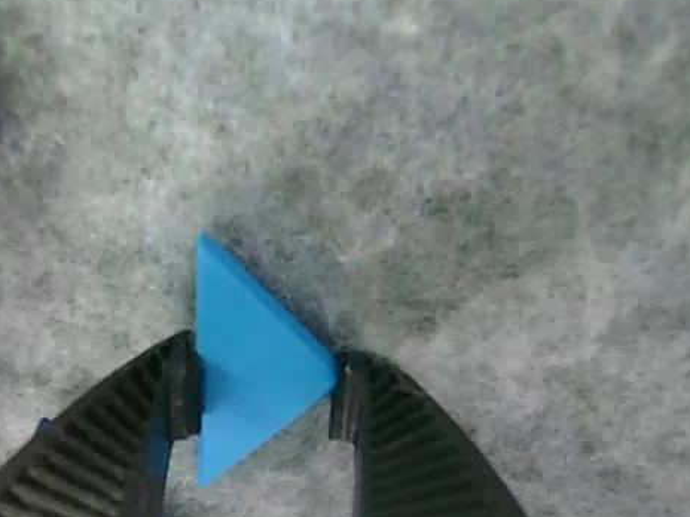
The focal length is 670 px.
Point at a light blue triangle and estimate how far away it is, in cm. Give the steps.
Location: (250, 342)
Edge pixels: (201, 360), (334, 357)
Apparent size = sqrt((334 - 201)**2 + (360 - 357)**2) = 133 px
Physical size ~ 2.2 cm
Distance from the camera = focal length * physical size / apparent size = 670 * 2.2 / 133 = 11.1 cm
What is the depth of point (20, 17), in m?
0.098
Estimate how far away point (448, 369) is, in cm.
12.1
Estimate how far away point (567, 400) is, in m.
0.123
